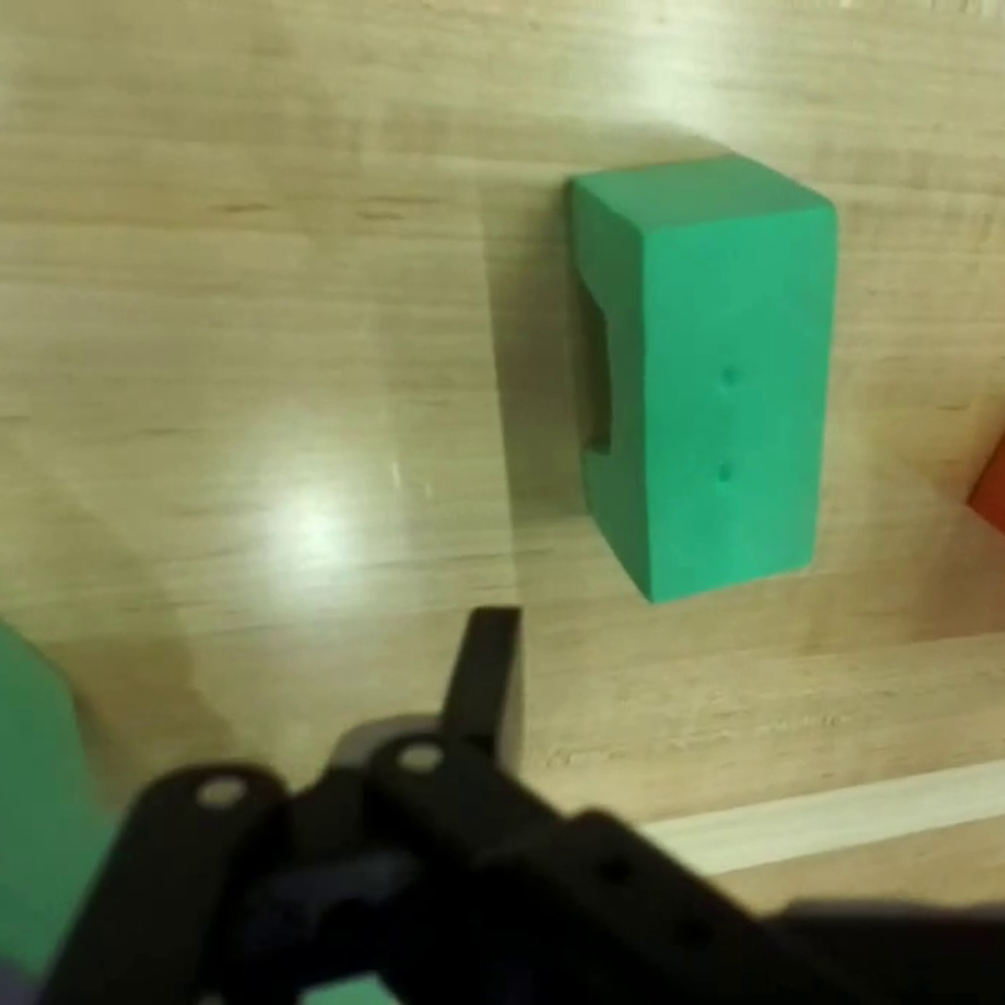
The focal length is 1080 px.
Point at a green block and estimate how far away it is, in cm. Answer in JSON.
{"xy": [705, 238], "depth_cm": 17.0}
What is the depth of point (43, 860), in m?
0.173
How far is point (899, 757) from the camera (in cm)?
33.2
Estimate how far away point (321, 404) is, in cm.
20.6
